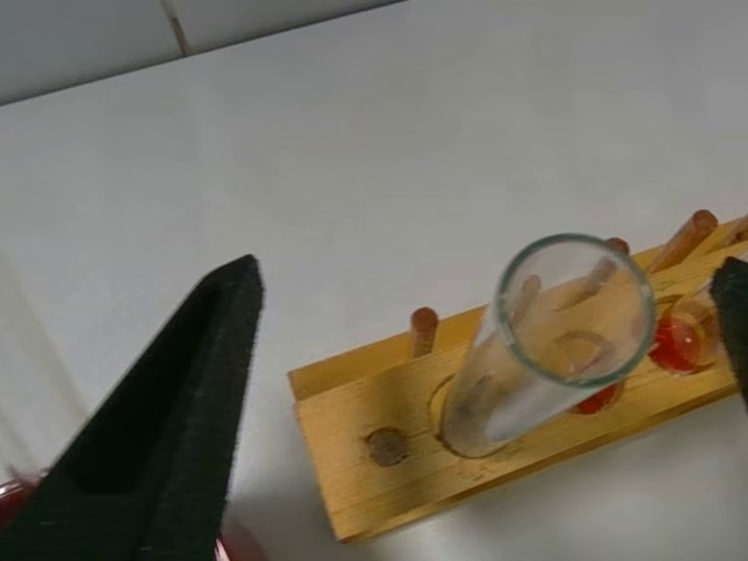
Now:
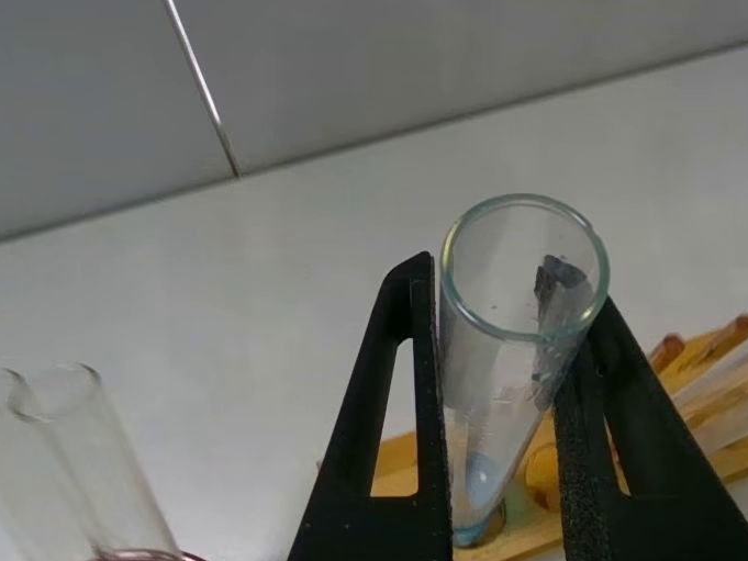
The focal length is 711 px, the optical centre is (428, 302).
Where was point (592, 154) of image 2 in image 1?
[592, 28]
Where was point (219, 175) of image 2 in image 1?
[164, 53]
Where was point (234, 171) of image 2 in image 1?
[182, 49]
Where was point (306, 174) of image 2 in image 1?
[266, 51]
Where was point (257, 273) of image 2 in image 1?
[211, 164]
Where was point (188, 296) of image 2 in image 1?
[130, 191]
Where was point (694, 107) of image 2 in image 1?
out of view
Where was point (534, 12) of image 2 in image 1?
out of view
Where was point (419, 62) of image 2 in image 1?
out of view
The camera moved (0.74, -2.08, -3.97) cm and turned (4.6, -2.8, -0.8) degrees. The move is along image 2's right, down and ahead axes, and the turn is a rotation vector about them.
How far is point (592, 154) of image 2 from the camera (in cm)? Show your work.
Match in image 1: (592, 28)
Lens distortion: small
With the camera's turn undone = (592, 28) rotated by (-4.6, 2.8, 0.8) degrees = (627, 91)
Shift in y = 91 − 154 = -63 px
Pixels from centre = 91 − 302 = -211 px
Depth = (focal length × move down − pixels from centre × move ahead) ÷ shift = (711 × (-2.08) − (-211) × (-3.97)) ÷ (-63) = (-1478.88 − 837.67) ÷ (-63) = -2316.55 ÷ (-63) = 36.8 cm
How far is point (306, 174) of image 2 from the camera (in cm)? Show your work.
Match in image 1: (266, 51)
Lens distortion: small
With the camera's turn undone = (266, 51) rotated by (-4.6, 2.8, 0.8) degrees = (309, 114)
Shift in y = 114 − 174 = -60 px
Pixels from centre = 114 − 302 = -188 px
Depth = (focal length × move down − pixels from centre × move ahead) ÷ shift = (711 × (-2.08) − (-188) × (-3.97)) ÷ (-60) = (-1478.88 − 746.36) ÷ (-60) = -2225.24 ÷ (-60) = 37.1 cm
